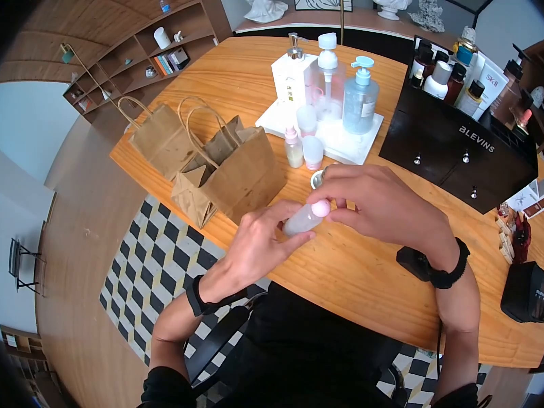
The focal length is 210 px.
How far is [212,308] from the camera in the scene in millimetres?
273

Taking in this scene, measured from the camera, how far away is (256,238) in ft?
0.82

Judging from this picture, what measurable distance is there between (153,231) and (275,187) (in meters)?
1.30

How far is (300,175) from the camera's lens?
409 millimetres

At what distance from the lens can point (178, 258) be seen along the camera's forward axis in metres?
1.20

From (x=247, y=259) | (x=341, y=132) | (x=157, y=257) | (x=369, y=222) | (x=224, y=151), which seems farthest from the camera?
(x=157, y=257)

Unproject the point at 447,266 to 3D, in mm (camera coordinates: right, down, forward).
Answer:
(192, 70, 161)

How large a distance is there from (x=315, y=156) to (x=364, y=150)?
0.10 meters

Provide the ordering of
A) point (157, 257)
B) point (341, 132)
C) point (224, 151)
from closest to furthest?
point (224, 151), point (341, 132), point (157, 257)

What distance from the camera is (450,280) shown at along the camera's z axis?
0.542 ft

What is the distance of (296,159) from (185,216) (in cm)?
25.6

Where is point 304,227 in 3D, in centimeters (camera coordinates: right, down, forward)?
(4.4, 3.2, 28.1)

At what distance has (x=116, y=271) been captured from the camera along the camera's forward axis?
125.8 centimetres

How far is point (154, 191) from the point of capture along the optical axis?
0.48 m

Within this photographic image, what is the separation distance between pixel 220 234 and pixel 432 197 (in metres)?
0.43

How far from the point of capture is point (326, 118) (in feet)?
1.40

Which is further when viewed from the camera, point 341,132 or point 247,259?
point 341,132

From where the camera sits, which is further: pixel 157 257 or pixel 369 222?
pixel 157 257

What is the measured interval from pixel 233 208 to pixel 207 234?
0.11 meters

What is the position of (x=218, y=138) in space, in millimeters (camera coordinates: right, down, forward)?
(-79, -96, 290)

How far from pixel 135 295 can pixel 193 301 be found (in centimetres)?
137.1

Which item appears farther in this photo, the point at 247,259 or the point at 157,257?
the point at 157,257

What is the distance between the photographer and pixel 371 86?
1.008 ft
